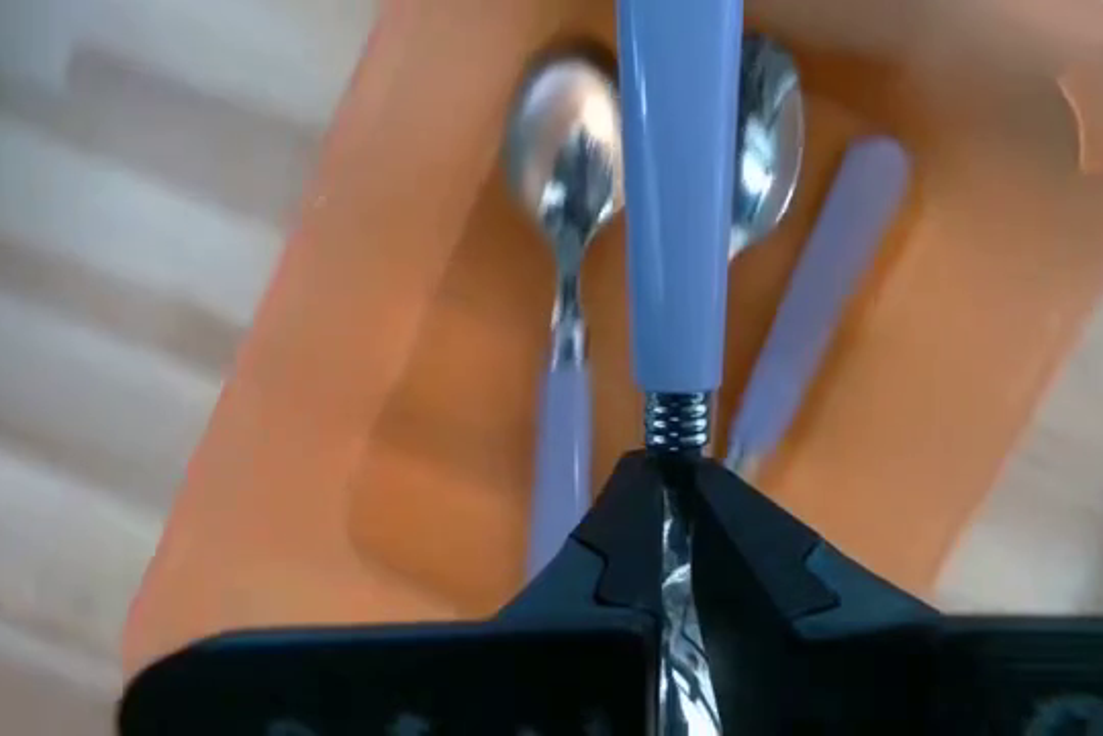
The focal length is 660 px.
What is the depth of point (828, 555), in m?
0.071
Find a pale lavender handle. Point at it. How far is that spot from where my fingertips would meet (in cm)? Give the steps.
Where the fingertips would meet: pixel (686, 483), depth ≈ 10.9 cm
Pale lavender handle: pixel (869, 187), depth ≈ 17.5 cm
Forward = object depth - fingertip depth = 17.5 - 10.9 = 6.6 cm
Right of the fingertips ≈ 5.5 cm
Down from the fingertips ≈ -6.7 cm
Straight-line distance = √(forward² + right² + down²) = √(6.6² + 5.5² + (-6.7)²) = 10.9 cm
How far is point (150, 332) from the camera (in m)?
0.183
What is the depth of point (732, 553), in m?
0.074
